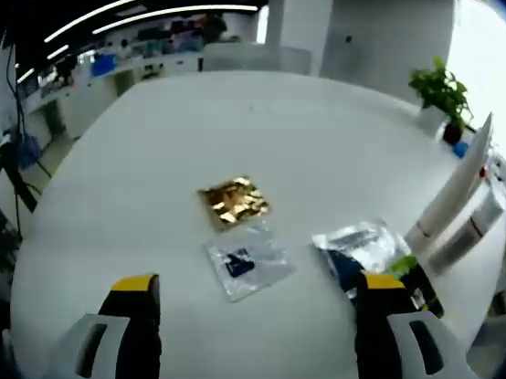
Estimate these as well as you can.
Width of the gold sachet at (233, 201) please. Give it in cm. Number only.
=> 6.2
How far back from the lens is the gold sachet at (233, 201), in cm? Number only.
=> 21.0
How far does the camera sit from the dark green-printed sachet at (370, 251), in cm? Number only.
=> 16.6
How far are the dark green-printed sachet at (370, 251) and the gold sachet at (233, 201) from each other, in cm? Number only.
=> 15.8
